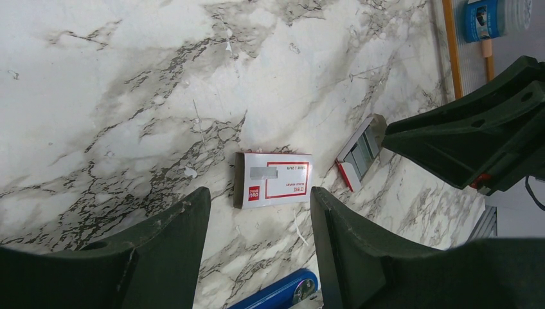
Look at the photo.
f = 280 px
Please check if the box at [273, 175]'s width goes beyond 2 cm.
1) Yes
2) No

1) Yes

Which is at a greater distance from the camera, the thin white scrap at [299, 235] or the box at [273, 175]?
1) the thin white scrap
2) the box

1) the thin white scrap

